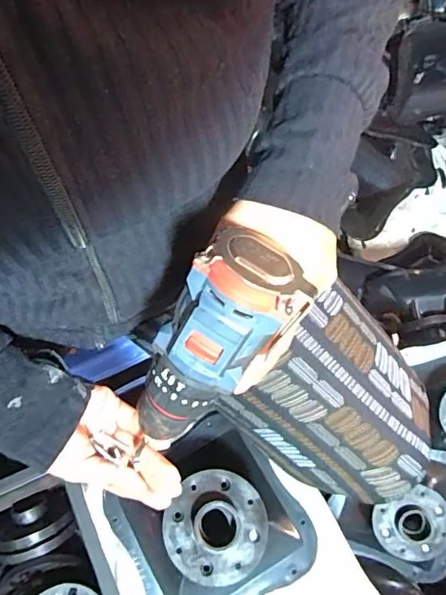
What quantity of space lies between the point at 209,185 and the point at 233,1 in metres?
0.118

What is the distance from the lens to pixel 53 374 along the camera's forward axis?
34.2 cm

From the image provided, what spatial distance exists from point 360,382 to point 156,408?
222 millimetres

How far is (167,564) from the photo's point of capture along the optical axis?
47.7cm

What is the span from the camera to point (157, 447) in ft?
1.195

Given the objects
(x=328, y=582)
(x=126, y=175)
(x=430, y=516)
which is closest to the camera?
(x=126, y=175)

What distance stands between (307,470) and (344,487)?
1.48 inches

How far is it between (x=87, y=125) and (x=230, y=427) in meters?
0.416

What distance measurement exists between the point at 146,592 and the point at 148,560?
0.029 meters

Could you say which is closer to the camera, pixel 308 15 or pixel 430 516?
pixel 308 15

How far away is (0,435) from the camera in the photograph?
330 millimetres

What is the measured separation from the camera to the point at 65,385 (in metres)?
0.347

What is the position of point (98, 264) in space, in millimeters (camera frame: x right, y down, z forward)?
(-81, -22, 305)

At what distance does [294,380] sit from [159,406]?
18.3cm

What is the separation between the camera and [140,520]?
0.490m

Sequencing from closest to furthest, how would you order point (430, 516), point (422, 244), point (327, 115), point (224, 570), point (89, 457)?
point (327, 115)
point (89, 457)
point (224, 570)
point (430, 516)
point (422, 244)

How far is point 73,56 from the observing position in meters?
0.170

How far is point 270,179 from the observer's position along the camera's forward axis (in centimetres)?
28.4

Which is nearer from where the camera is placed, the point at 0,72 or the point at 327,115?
the point at 0,72

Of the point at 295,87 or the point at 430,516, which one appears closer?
the point at 295,87

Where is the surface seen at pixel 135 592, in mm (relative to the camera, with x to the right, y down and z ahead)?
(-89, 298, 468)

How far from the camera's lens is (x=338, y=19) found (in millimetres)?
294

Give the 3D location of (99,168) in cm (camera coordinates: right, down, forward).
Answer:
(-5.4, -5.6, 20.6)
